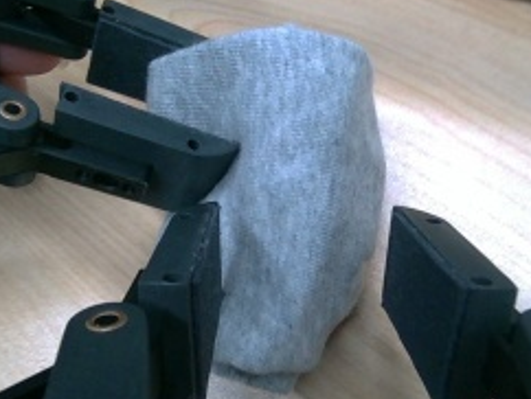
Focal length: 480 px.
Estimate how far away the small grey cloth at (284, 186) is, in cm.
10.5
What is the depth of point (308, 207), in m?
0.098
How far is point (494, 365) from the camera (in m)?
0.067
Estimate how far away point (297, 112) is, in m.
0.101
